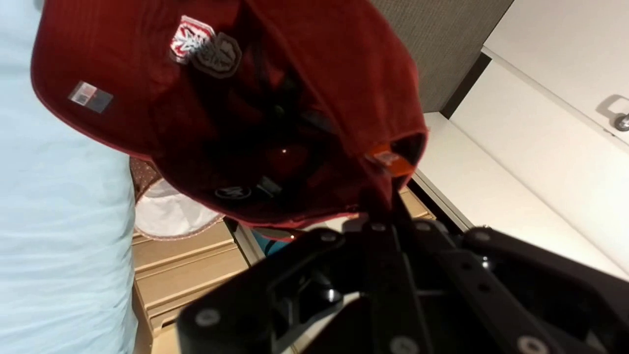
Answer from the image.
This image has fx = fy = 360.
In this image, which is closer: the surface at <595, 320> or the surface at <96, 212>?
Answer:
the surface at <595, 320>
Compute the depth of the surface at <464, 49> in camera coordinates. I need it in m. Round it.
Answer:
2.3 m
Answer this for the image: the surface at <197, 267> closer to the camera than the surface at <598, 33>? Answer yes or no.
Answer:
yes
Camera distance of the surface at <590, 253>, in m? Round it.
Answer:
2.3 m
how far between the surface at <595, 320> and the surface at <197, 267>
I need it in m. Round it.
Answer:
1.3 m
